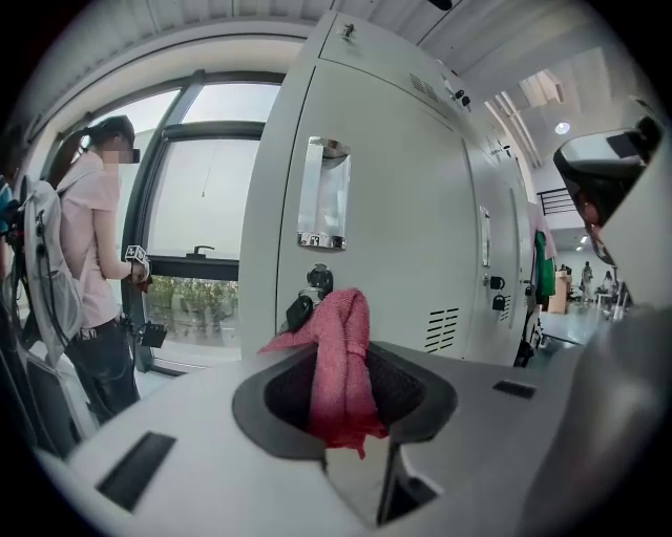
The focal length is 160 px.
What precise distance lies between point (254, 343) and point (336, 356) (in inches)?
3.10

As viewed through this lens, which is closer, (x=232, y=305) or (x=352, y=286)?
(x=352, y=286)

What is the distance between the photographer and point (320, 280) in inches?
5.08

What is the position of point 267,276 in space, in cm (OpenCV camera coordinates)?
(-5.6, 0.8, 11.7)

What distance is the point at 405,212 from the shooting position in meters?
0.160

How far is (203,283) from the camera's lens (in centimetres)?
67.7

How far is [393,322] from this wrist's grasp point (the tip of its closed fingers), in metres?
0.069

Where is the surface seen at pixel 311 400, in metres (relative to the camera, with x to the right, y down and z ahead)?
(-0.015, 0.073, 0.070)

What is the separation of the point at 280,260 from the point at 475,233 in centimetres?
29.1

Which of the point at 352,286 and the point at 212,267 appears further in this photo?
the point at 212,267

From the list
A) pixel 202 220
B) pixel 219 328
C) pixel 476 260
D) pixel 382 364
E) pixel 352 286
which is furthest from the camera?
pixel 219 328

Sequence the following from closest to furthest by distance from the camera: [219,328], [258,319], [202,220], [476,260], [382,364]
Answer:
[382,364], [258,319], [476,260], [202,220], [219,328]

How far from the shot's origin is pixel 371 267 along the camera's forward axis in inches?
5.79

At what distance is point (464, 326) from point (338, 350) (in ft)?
0.811

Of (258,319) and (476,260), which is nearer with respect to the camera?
(258,319)

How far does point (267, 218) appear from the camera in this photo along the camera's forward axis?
0.382ft

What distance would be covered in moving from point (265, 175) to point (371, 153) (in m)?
0.111

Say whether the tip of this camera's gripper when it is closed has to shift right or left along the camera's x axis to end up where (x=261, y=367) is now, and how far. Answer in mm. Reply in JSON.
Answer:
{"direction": "left", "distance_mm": 41}

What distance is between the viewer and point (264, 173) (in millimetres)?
114

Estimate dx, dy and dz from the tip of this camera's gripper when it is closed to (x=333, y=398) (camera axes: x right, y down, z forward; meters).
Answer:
(-0.011, 0.013, -0.044)

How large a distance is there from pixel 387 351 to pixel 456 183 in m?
0.264

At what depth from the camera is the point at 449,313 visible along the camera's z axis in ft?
0.626

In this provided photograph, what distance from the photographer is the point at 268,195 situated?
0.381ft

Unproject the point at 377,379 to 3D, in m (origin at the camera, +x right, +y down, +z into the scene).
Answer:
(0.022, 0.063, 0.075)

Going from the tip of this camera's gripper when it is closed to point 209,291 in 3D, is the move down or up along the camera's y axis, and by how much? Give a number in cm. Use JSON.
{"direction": "down", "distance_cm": 7.6}

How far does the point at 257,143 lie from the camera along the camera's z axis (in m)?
0.710

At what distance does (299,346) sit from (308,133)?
0.179 m
